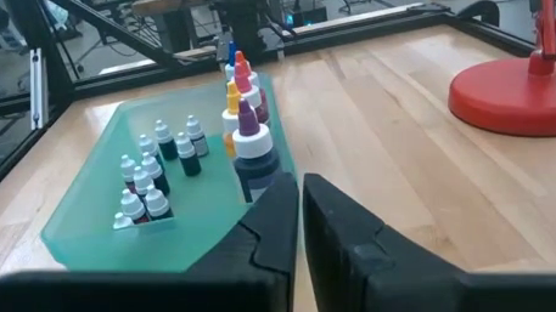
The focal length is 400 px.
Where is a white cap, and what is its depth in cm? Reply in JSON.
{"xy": [253, 146], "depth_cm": 27.2}
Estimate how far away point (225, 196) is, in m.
0.385
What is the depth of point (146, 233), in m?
0.265
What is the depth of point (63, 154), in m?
0.540
